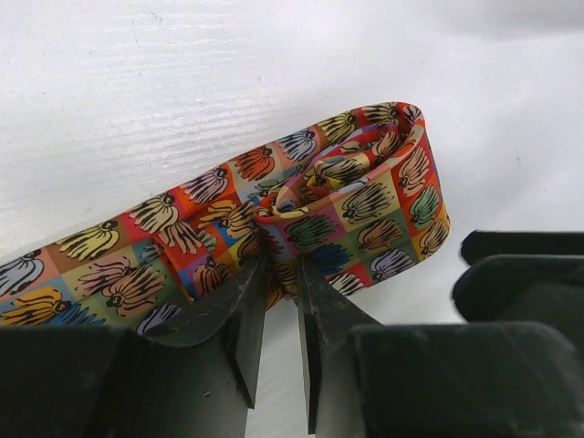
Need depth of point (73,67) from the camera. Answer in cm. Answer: 11.7 cm
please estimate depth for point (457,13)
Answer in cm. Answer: 21.2 cm
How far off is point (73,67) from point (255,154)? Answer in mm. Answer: 69 mm
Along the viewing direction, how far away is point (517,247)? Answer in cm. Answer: 14.0 cm
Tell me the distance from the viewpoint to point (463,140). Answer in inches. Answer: 8.8 in
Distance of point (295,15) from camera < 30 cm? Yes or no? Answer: yes
